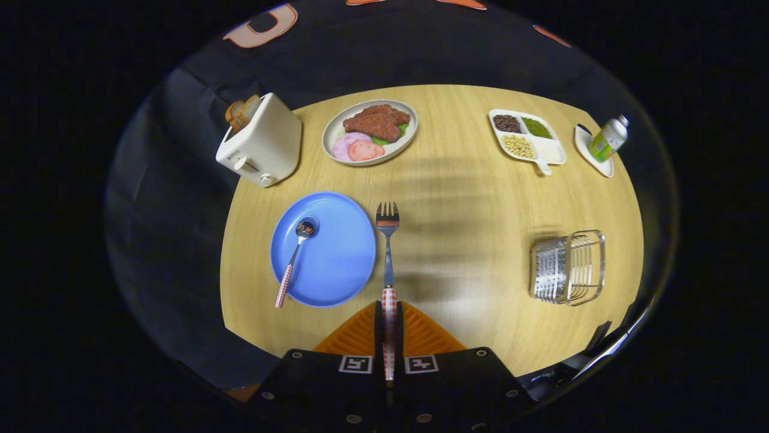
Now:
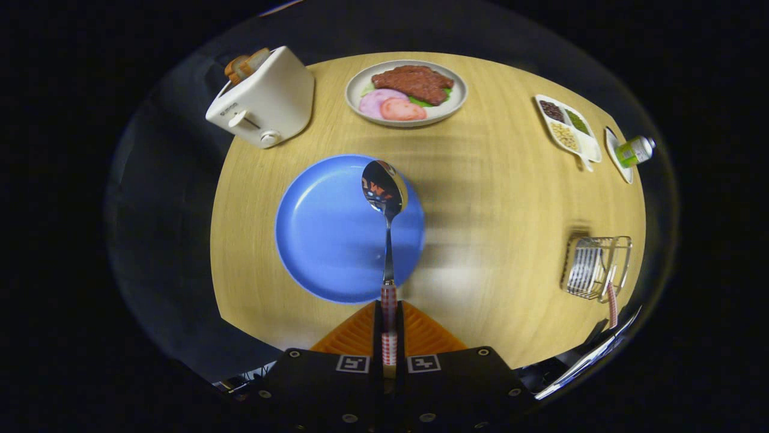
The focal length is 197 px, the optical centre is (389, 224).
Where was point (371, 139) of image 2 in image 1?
[343, 178]
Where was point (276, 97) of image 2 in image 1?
[269, 143]
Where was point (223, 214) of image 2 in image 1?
[232, 241]
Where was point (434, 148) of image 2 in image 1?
[390, 180]
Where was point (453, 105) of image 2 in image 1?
[407, 139]
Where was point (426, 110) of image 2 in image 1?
[385, 147]
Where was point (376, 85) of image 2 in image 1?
[346, 129]
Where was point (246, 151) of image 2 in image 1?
[250, 189]
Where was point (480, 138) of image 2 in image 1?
[432, 165]
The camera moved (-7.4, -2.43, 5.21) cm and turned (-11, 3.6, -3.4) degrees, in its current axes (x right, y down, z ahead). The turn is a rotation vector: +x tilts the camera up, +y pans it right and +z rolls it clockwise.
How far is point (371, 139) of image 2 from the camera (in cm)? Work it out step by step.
In image 1: (343, 178)
Lens distortion: too large to triangulate
Estimated depth ≈ 27.4 cm
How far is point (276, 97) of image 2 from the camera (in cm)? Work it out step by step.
In image 1: (269, 143)
Lens distortion: too large to triangulate
Estimated depth ≈ 18.4 cm
